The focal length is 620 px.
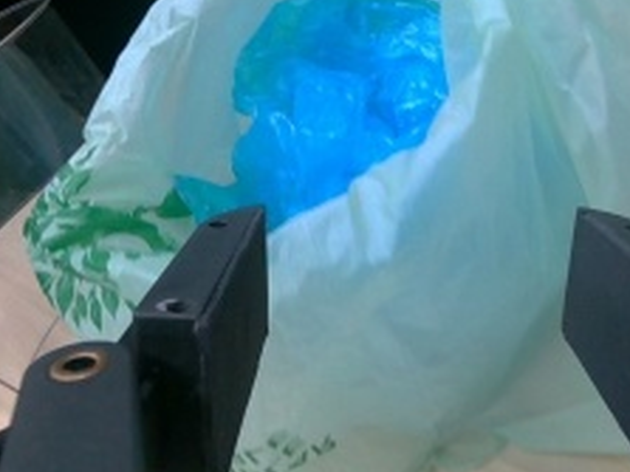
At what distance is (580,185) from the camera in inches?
5.48

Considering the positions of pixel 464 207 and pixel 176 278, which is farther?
pixel 464 207

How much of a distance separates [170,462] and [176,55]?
5.34 inches

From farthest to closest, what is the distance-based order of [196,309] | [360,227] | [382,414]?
[382,414] → [360,227] → [196,309]

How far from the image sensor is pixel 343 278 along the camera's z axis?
5.07 inches

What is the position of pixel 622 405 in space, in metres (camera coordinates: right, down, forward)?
(0.043, 0.024, 0.084)

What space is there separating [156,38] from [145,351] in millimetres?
135

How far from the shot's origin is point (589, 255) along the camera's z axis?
0.093 m

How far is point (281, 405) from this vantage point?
0.159 metres

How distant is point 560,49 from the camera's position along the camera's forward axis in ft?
0.454

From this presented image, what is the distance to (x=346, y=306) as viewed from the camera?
134 mm

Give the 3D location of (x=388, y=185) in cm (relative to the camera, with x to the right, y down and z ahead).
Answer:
(1.7, -1.2, 13.9)

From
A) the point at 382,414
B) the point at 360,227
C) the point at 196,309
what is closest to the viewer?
the point at 196,309

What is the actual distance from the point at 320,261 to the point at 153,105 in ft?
0.271

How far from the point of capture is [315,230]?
13.5cm

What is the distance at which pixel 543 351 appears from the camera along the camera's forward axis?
164 millimetres

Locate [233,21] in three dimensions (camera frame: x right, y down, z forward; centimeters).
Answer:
(-2.6, -6.8, 19.4)

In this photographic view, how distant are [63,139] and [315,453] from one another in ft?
0.533

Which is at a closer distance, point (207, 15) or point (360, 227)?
point (360, 227)

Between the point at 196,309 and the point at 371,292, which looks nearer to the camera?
the point at 196,309

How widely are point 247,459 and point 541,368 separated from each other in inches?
3.30

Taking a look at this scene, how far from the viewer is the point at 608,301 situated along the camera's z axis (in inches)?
3.41
